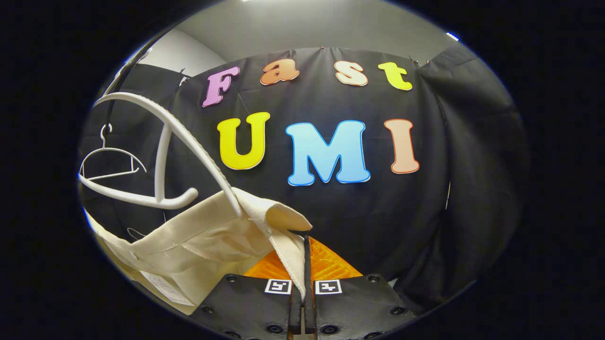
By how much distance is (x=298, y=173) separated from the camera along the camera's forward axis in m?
0.636

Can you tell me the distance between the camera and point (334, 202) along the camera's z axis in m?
0.628

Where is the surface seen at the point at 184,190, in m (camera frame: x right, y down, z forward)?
(-0.711, 0.110, 0.681)

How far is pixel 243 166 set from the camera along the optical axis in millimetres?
670

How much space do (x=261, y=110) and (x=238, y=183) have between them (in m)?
0.424

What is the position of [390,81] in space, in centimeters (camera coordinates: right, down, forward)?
(48.4, -58.4, 58.7)

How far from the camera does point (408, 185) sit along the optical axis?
0.591 meters

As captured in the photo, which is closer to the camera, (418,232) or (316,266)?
(316,266)

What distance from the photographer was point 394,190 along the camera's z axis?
0.600m

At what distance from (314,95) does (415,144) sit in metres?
0.566

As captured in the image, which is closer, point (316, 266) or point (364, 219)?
point (316, 266)

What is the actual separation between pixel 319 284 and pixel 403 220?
77.0cm

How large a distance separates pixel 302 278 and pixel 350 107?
72.2 cm

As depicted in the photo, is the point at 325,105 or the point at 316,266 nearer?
the point at 316,266

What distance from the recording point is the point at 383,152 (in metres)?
0.599

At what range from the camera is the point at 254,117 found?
666 millimetres

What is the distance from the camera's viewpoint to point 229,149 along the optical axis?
67.9 cm

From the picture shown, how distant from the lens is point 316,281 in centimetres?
6.4

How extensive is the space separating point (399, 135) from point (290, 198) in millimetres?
605

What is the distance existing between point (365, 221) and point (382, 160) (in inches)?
12.77

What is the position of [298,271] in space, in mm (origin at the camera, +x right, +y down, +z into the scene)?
(-3, 70, 76)
